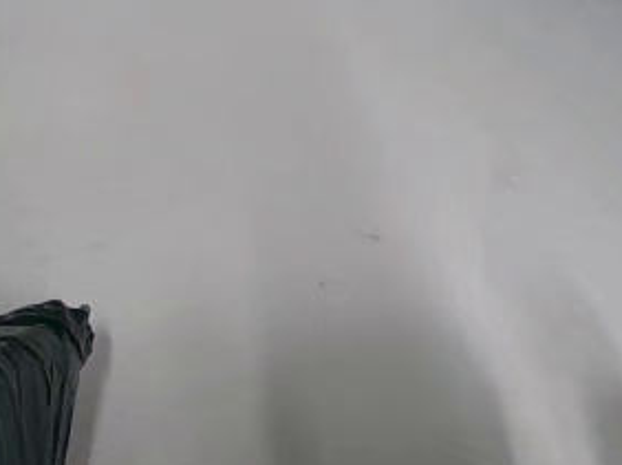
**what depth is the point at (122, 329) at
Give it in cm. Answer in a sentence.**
From the lens, the point at (122, 329) is about 11.9 cm away.

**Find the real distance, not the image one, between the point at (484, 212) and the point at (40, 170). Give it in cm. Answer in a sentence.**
distance from the point at (484, 212) to the point at (40, 170) is roughly 8.1 cm

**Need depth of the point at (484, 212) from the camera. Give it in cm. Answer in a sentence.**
The picture puts the point at (484, 212) at a depth of 16.6 cm.

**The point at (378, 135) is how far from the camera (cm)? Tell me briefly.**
The depth of the point at (378, 135) is 17.5 cm.

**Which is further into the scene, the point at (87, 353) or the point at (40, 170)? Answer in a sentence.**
In terms of distance to the camera, between the point at (87, 353) and the point at (40, 170) the larger belongs to the point at (40, 170).

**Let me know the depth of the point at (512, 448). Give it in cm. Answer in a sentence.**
In this image, the depth of the point at (512, 448) is roughly 12.3 cm.

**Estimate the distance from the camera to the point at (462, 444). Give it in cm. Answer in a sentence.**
Seen from the camera, the point at (462, 444) lies at a depth of 12.1 cm.

